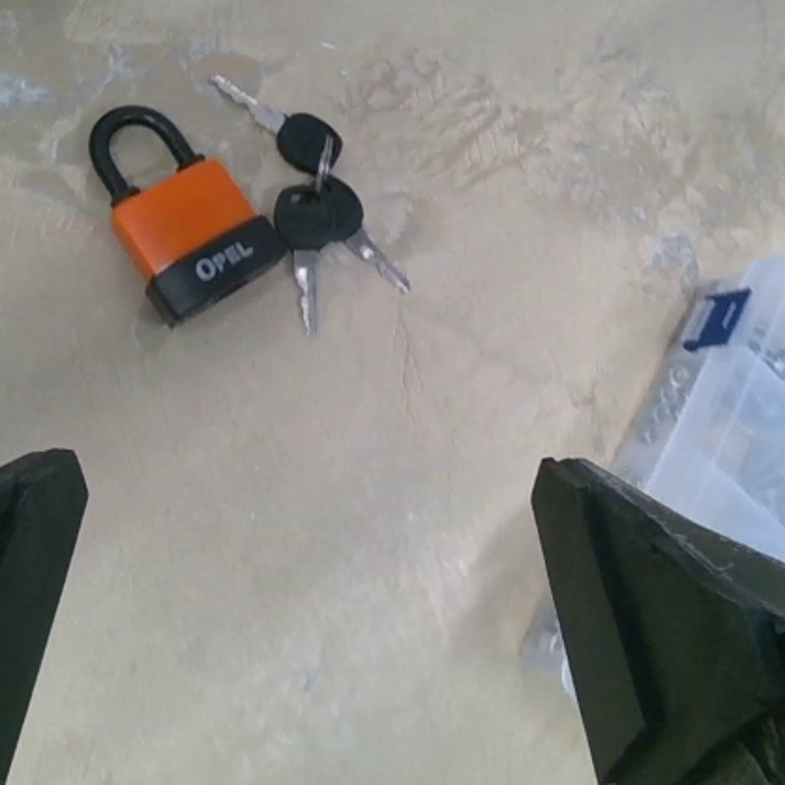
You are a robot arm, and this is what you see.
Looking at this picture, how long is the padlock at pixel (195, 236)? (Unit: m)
~0.074 m
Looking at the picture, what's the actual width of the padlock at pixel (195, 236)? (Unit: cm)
~4.2 cm
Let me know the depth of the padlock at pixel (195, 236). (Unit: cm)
~26.1 cm
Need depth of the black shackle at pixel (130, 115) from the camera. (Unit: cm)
~27.1 cm
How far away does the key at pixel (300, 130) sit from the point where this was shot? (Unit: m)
~0.300 m
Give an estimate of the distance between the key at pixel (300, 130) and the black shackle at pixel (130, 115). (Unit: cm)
~6.3 cm
